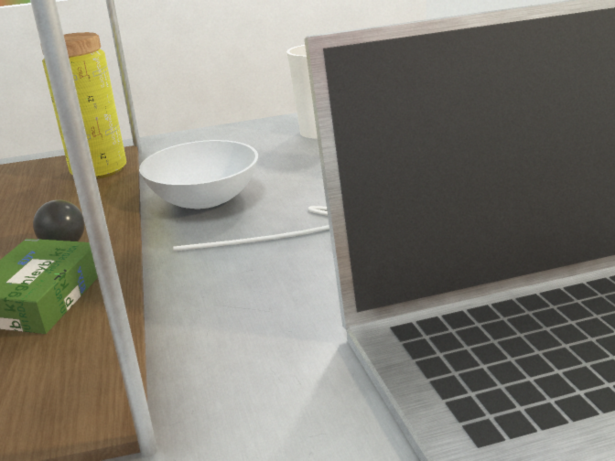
Depth ordering question: the ball near (59, 221) in front of the box near (30, 286) relative to the camera? Write 1 for yes and 0 for no.
0

What's the distance from my viewpoint to the bowl near (199, 169), in centimetres? Digits only.
69.8

Say the depth of pixel (72, 209). Answer in centimetres. Digits only.
54.8

how far is the ball near (59, 221) from the box near (30, 286) in real life
Answer in centimetres. Digits only.
9.8

Can you tell me whether pixel (9, 162) or pixel (598, 193) is closer to the camera?
pixel (598, 193)

